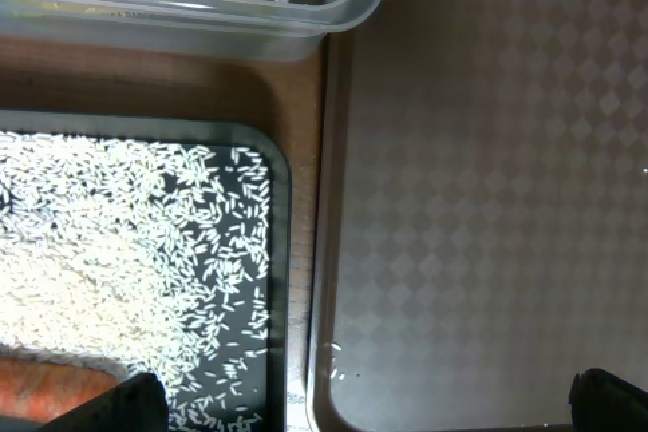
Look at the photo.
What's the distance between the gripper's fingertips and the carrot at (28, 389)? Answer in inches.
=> about 7.8 inches
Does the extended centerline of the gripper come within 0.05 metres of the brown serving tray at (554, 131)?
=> no
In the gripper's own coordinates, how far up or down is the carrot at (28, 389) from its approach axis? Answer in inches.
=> down: 3.2 inches
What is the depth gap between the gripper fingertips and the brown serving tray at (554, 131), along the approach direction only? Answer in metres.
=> about 0.196 metres
